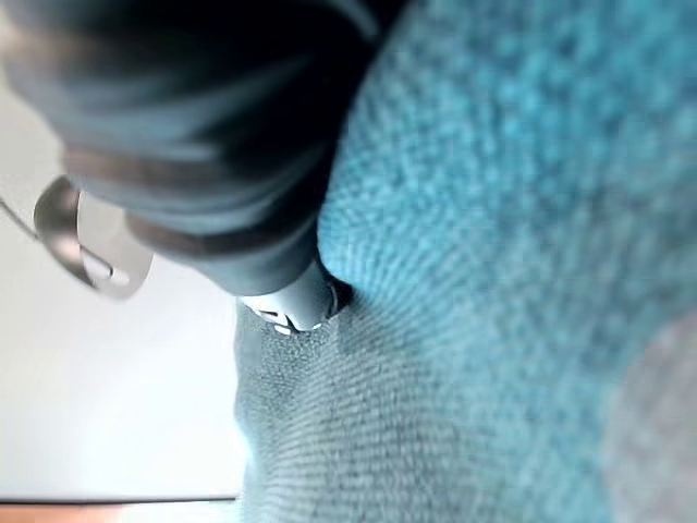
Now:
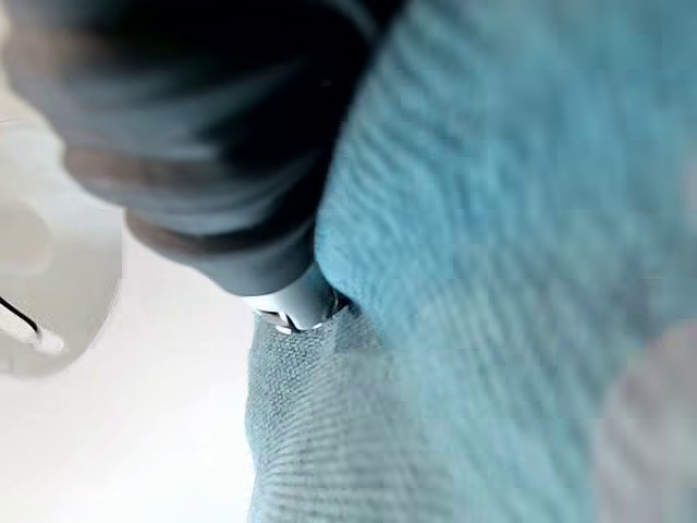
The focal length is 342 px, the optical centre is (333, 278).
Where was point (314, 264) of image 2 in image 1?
on the gripper
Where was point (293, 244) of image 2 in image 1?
on the gripper
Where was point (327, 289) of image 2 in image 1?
on the gripper
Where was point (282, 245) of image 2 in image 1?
on the gripper
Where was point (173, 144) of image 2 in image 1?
on the gripper
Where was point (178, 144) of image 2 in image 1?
on the gripper
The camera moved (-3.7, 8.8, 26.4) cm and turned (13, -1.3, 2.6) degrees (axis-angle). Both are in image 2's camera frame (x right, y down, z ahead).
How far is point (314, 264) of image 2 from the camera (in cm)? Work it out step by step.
Match in image 1: it moves with the camera, so can't triangulate
Depth ~ 9.4 cm
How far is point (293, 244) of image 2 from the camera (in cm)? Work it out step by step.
Match in image 1: it moves with the camera, so can't triangulate
Depth ~ 8.5 cm
